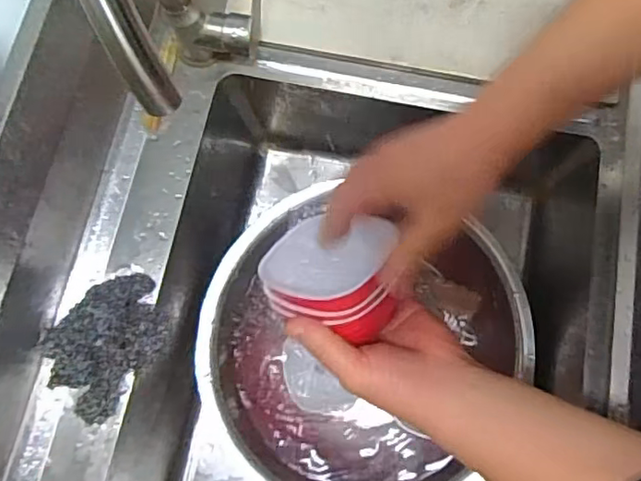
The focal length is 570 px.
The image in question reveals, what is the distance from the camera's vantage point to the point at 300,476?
0.70m

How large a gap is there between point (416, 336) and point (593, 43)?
26.1 cm

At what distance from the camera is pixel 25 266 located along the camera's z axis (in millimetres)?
525

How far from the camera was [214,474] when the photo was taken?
0.79m

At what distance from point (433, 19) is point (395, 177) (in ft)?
0.93

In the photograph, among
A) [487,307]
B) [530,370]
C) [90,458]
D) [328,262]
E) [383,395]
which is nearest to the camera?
[383,395]

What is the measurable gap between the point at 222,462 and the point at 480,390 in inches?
18.90

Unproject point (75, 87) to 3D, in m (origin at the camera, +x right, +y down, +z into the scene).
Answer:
(-0.208, -0.133, 0.505)

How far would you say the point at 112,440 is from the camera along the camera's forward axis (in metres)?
0.56

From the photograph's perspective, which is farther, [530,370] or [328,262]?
[530,370]

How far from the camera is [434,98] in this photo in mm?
581

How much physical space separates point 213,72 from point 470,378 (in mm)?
399

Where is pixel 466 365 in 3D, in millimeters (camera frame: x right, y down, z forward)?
(111, 92, 438)

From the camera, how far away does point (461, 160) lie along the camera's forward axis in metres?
0.38

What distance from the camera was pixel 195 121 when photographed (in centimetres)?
60.1

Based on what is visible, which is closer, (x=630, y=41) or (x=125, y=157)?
(x=630, y=41)

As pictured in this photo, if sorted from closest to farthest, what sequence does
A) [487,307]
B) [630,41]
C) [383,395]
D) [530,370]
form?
1. [630,41]
2. [383,395]
3. [530,370]
4. [487,307]

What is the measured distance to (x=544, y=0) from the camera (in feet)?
1.87

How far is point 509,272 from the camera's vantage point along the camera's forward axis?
2.257 feet

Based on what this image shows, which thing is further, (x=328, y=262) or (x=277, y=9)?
(x=277, y=9)

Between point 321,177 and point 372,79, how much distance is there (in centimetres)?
26.4

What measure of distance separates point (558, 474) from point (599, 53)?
26.7 cm

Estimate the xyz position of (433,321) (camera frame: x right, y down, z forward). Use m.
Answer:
(0.096, 0.066, 0.483)
